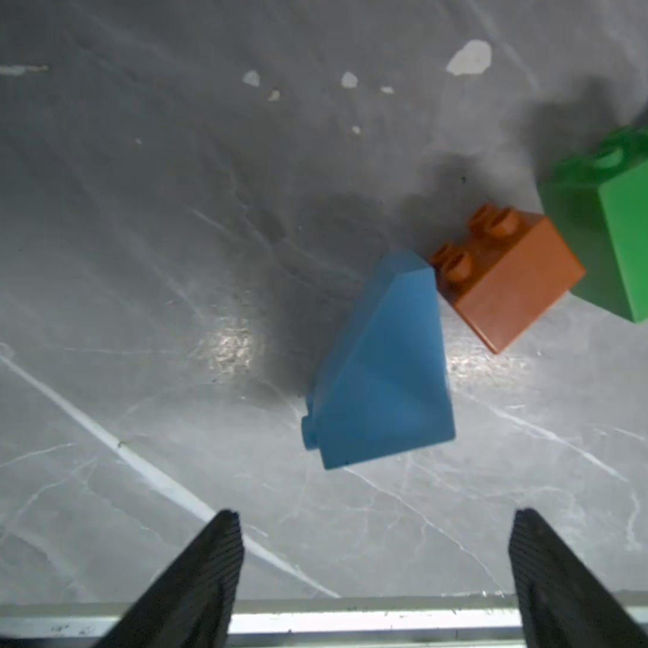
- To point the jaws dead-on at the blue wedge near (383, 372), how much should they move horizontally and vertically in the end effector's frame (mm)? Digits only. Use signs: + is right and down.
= [1, -27]
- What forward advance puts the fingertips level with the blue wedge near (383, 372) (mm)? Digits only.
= 25
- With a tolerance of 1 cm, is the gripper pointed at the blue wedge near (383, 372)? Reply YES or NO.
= NO.
